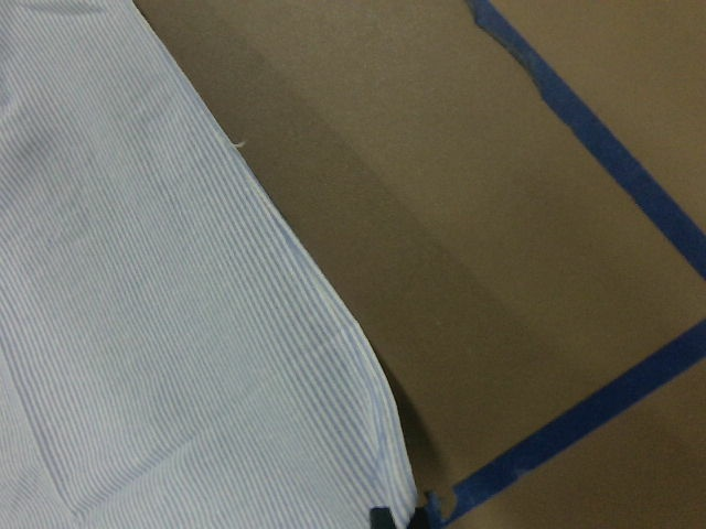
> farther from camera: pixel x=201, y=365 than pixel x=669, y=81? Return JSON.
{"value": true}
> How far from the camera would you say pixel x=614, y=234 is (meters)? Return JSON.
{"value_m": 0.183}
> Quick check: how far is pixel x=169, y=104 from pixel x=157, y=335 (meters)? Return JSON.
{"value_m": 0.108}
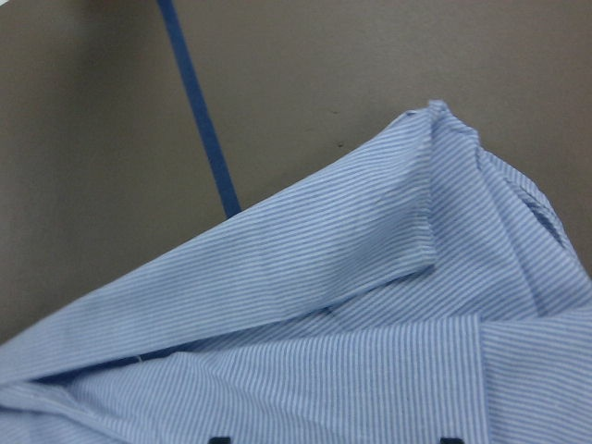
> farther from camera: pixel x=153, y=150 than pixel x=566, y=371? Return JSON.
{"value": true}
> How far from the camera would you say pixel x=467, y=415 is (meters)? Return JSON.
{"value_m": 0.182}
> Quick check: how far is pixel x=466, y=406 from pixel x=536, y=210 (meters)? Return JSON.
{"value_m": 0.107}
